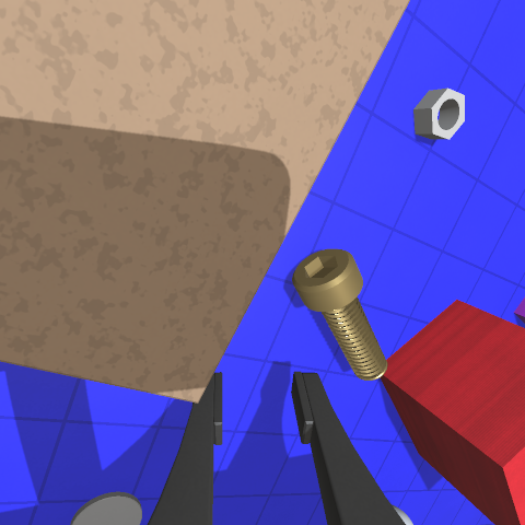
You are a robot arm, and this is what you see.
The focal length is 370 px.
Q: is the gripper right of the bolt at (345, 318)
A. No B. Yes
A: A
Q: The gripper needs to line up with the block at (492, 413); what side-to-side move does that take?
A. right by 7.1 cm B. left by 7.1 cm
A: A
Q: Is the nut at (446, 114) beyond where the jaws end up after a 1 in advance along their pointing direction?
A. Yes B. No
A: A
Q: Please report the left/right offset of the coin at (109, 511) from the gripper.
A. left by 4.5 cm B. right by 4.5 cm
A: A
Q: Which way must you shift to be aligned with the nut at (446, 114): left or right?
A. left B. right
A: B
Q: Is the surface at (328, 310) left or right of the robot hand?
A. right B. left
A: A
